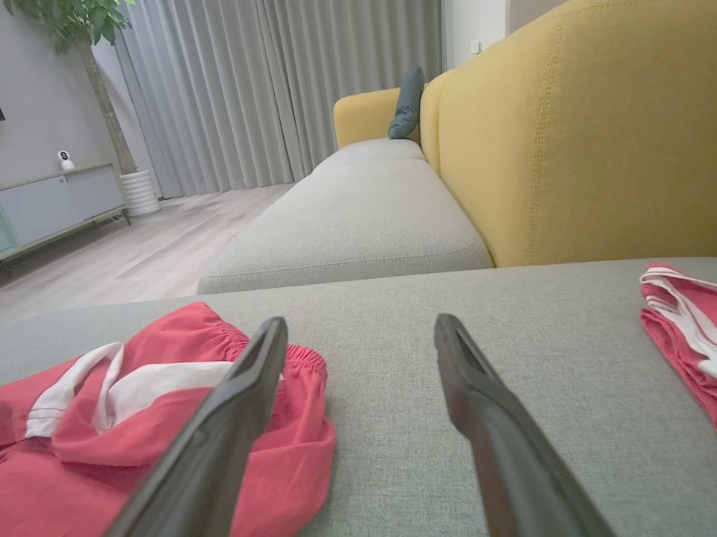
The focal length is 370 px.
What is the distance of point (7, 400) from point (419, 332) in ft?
0.984

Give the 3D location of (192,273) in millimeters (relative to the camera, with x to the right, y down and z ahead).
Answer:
(-784, 24, 1727)

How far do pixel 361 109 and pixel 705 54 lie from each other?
2.528 meters

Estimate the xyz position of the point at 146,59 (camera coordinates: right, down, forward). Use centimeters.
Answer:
(-199.5, -196.5, 352.8)

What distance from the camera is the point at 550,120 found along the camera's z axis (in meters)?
0.497

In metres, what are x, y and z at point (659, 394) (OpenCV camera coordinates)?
(0.193, 0.081, 0.226)

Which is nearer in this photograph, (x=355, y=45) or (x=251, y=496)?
(x=251, y=496)

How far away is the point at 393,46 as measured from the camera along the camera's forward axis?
343.2 centimetres

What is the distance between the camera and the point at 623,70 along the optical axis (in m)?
0.456

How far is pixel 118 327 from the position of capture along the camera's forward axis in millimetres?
435

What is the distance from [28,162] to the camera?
8.312 feet

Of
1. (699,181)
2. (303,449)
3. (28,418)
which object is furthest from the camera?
(699,181)

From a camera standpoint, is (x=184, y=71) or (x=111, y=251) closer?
(x=111, y=251)

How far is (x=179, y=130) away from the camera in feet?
12.377

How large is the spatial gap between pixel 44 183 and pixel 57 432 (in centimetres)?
284.7

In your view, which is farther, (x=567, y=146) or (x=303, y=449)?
(x=567, y=146)

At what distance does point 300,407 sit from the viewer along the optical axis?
0.220 m

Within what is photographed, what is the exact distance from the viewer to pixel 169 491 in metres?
0.056

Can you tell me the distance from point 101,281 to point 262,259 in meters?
1.554

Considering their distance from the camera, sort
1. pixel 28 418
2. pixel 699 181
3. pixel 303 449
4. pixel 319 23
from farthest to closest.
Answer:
pixel 319 23
pixel 699 181
pixel 28 418
pixel 303 449

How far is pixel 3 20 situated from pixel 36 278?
1.856 metres

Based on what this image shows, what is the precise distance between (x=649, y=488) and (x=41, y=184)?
307.1 centimetres

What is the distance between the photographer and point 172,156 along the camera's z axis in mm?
3882
